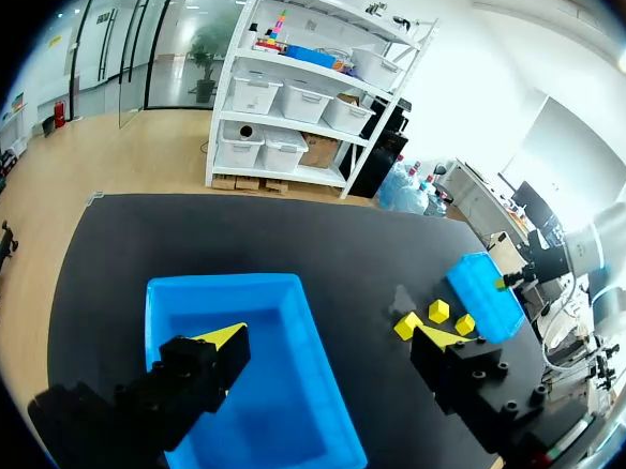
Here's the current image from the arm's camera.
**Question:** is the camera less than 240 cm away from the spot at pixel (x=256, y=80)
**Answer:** yes

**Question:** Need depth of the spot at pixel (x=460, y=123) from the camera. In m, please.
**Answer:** around 2.12 m

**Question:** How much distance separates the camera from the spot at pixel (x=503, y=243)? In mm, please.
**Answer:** around 1463 mm

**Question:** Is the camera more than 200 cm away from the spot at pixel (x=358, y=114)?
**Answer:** no

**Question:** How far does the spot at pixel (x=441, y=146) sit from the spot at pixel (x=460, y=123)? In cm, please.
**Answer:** around 42 cm

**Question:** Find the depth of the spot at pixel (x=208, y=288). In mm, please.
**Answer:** around 215 mm

